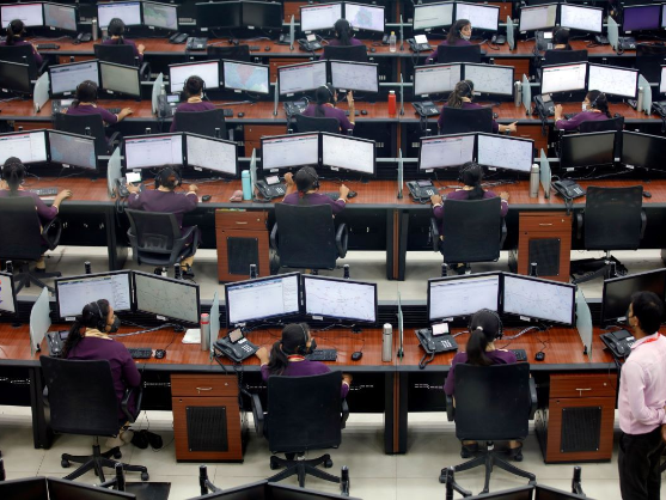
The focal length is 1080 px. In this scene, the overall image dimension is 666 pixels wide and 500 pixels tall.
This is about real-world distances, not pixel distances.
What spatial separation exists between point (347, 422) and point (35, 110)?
503 cm

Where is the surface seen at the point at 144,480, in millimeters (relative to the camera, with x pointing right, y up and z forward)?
(-1154, -1406, 6625)

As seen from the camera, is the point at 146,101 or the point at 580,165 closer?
the point at 580,165

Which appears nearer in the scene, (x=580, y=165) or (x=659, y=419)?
(x=659, y=419)

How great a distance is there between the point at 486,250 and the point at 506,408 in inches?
86.7

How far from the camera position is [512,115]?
10240mm

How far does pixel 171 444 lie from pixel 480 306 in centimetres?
217

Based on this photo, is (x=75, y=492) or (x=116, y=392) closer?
(x=75, y=492)

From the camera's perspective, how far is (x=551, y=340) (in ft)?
22.4

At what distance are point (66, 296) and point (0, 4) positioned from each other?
7310 mm

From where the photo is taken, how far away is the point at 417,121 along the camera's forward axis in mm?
10121

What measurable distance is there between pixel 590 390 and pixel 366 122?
4475mm

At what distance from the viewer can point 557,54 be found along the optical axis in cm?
1106

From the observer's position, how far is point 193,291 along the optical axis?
6820 mm

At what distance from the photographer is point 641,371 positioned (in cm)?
551

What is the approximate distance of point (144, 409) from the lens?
7.22m

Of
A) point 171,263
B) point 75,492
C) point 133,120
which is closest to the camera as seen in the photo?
point 75,492

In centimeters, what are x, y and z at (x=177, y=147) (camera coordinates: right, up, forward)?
(-129, 85, 900)

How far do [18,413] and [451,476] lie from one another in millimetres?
3280

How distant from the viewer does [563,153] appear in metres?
8.74

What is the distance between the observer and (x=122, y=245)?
917cm

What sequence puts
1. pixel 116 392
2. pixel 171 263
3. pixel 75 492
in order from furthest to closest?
pixel 171 263 > pixel 116 392 > pixel 75 492

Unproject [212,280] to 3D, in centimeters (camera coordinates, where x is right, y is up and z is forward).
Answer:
(-100, -25, 896)
